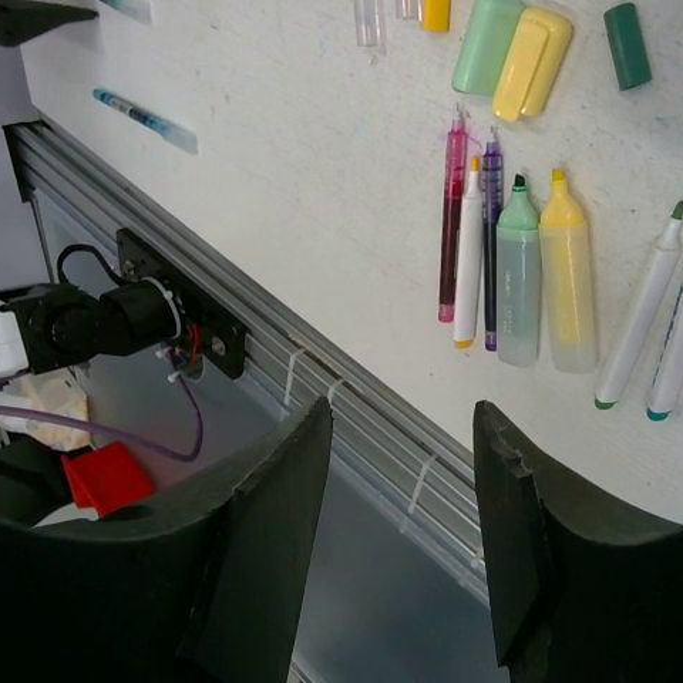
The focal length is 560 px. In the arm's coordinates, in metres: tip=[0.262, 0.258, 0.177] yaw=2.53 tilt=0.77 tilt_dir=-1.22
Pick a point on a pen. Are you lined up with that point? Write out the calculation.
Pen: at (666, 249)
Spot straight below the gripper: (625, 262)
Gap right in the picture ≈ 0.019 m
Gap up in the picture ≈ 0.012 m
Picture right, in the arm's axes = (cos(yaw), sin(yaw)) = (cos(2.53), sin(2.53)) = (-0.819, 0.574)
Picture up, in the arm's axes = (-sin(yaw), cos(yaw)) = (-0.574, -0.819)
Move = gap right × picture right + gap up × picture up = 0.019 × (-0.819, 0.574) + 0.012 × (-0.574, -0.819) = (-0.022, 0.001) m
Target = tip + move = (0.262, 0.258) + (-0.022, 0.001) = (0.240, 0.259) m
Distance to move = √((-0.022)² + 0.001²) = 0.022 m
Lined up (within 0.02 m)? 0.022 ≥ 0.02, so no
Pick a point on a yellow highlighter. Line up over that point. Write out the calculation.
Yellow highlighter: at (542, 36)
Spot straight below the gripper: (625, 262)
Gap right in the picture ≈ -0.043 m
Gap up in the picture ≈ 0.094 m
Picture right, in the arm's axes = (cos(yaw), sin(yaw)) = (cos(2.53), sin(2.53)) = (-0.819, 0.574)
Picture up, in the arm's axes = (-sin(yaw), cos(yaw)) = (-0.574, -0.819)
Move = gap right × picture right + gap up × picture up = -0.043 × (-0.819, 0.574) + 0.094 × (-0.574, -0.819) = (-0.019, -0.102) m
Target = tip + move = (0.262, 0.258) + (-0.019, -0.102) = (0.243, 0.156) m
Distance to move = √((-0.019)² + (-0.102)²) = 0.104 m
Already lined up (within 0.02 m)? 0.104 ≥ 0.02, so no
